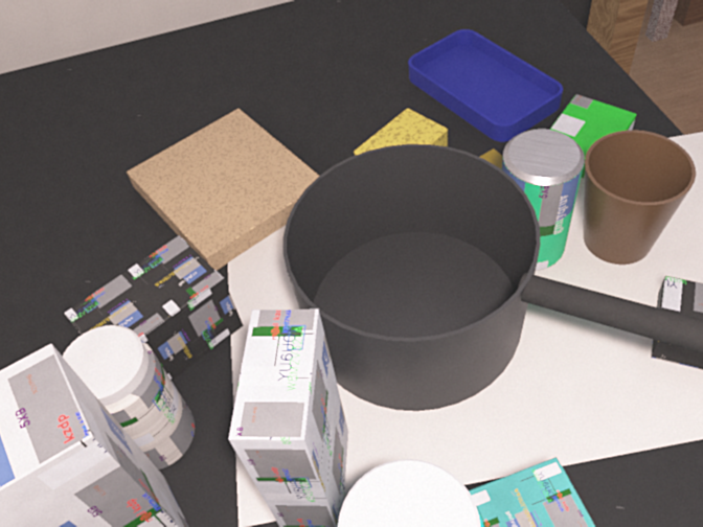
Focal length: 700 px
Question: Need depth of the tray located at (484, 85) from the camera. Use a full sentence.
Answer: The tray located at (484, 85) is at a depth of 81.6 cm.

Question: How far off is the box located at (165, 306) from whoever took this picture? Use a full sentence.
Answer: The depth of the box located at (165, 306) is 57.1 cm.

Question: I'm wondering how far the tray located at (484, 85) is from the can located at (547, 184). Use a full sentence.
Answer: Taking depth into account, the can located at (547, 184) and the tray located at (484, 85) are 30.1 cm apart.

Question: Looking at this photo, is the cup located at (636, 180) or the can located at (547, 184) farther from where the picture was taken? Use a full sentence.
Answer: Of the cup located at (636, 180) and the can located at (547, 184), the camera is farther from the cup.

Question: the depth at pixel (627, 51)? Use a full sentence.
Answer: The distance between the lens and pixel (627, 51) is 183.0 cm.

Question: quick q: pixel (385, 177) under 200 cm from the cam? True or false?
Answer: True.

Question: how far is it the cup located at (636, 180) to the box located at (165, 306)
Use a full sentence.
Answer: The distance separating the cup located at (636, 180) and the box located at (165, 306) is roughly 43.8 cm.

Question: How far is pixel (187, 56) from me, looking through this camera? Use a full sentence.
Answer: The image puts pixel (187, 56) at a depth of 91.4 cm.

